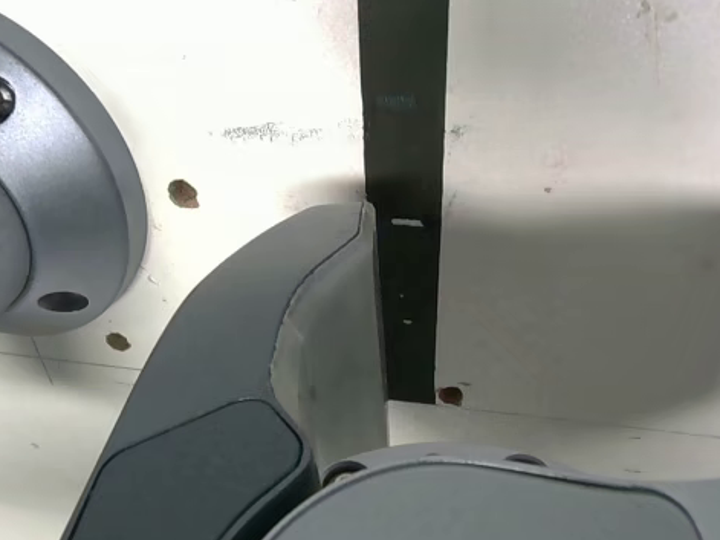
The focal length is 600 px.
**Question:** Checking: how far is the strip located at column 402, row 126 from the surface at column 34, row 152? Reply in plain English.
**Answer:** Around 3.6 in.

**Question:** Distance of the surface at column 467, row 305 from the lens? Reply in plain English.
**Answer:** About 6.8 in.

**Question:** Checking: how far is the strip located at column 402, row 126 from my camera right now? Reply in plain English.
**Answer:** Around 5.7 in.

**Question:** nearer the camera? the surface at column 448, row 138 or the surface at column 567, row 349
Reply in plain English.
**Answer:** That's the surface at column 448, row 138.

**Question:** Which sits further from the lens, the surface at column 150, row 28 or the surface at column 22, row 331? Reply in plain English.
**Answer:** Looks like the surface at column 22, row 331.

**Question:** What's the camera's distance to the surface at column 123, row 69? Reply in plain English.
**Answer:** 5.9 in, roughly.

**Question:** How much distance separates the camera from the surface at column 34, row 152? Reply in plain English.
**Answer:** I'd estimate 5.8 in.

